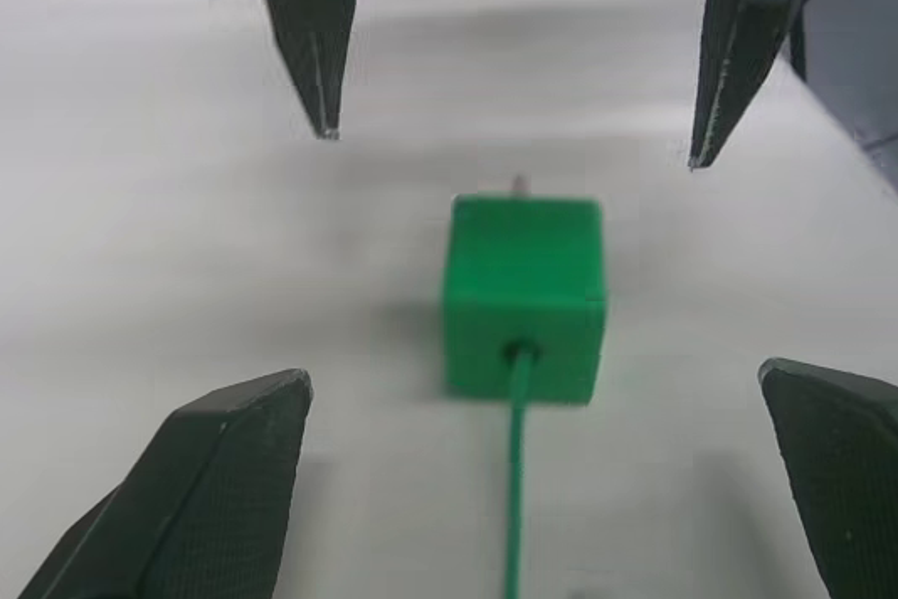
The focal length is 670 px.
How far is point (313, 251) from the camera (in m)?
0.16
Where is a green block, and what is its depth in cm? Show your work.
Position in the image: (523, 278)
Edges: (445, 294), (604, 303)
Span in pixels = √((604 − 445)² + (303 − 294)²) = 159 px
Actual span ≈ 2.7 cm
Distance = focal length × actual span ÷ span in pixels = 670 × 2.7 ÷ 159 = 11.4 cm
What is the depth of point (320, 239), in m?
0.16
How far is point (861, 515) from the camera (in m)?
0.07
